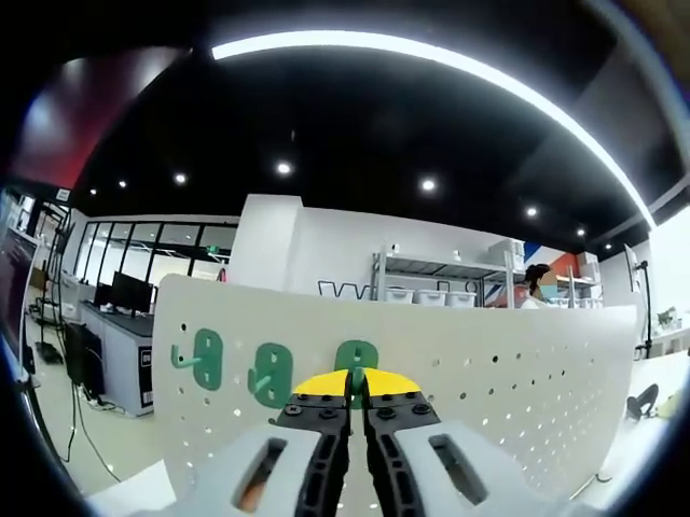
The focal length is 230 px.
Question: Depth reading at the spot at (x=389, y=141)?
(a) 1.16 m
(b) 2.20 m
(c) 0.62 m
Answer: (b) 2.20 m

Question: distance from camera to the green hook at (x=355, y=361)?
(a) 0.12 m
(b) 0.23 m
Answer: (a) 0.12 m

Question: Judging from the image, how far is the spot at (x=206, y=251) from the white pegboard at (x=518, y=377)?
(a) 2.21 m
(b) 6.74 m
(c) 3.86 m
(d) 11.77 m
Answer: (c) 3.86 m

